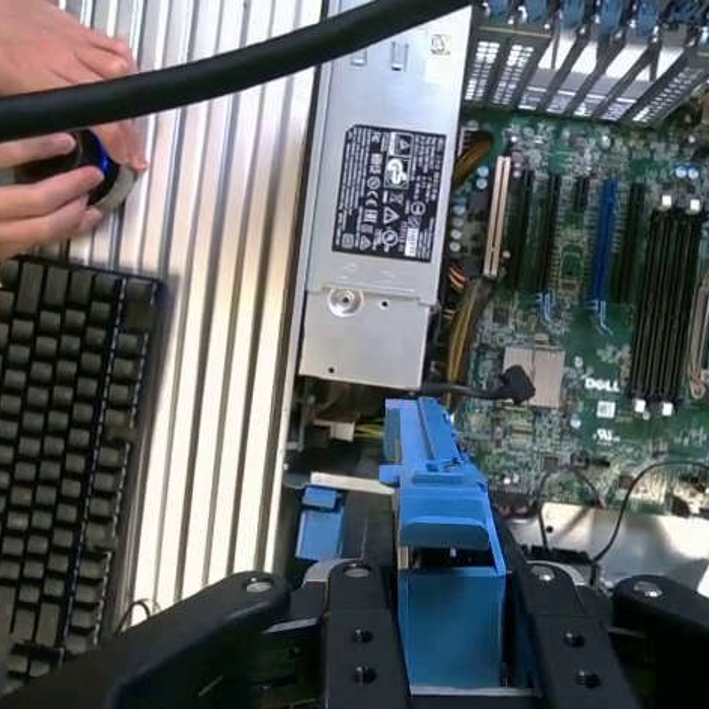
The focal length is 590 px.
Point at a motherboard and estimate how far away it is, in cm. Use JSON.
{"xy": [673, 312], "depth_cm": 44.1}
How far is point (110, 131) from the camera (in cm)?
42.7
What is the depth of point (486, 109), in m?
0.44
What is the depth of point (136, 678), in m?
0.08
